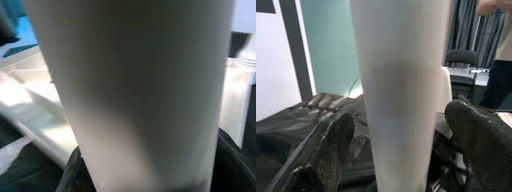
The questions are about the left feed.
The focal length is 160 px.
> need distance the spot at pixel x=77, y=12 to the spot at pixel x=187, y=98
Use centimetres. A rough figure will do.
4 cm
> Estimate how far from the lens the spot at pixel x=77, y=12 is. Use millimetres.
42 mm
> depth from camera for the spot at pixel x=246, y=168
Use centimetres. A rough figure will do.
6 cm
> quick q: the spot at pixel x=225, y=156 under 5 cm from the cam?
No
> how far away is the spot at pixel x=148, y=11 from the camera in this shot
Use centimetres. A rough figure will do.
4 cm
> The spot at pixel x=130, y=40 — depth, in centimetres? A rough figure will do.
4 cm
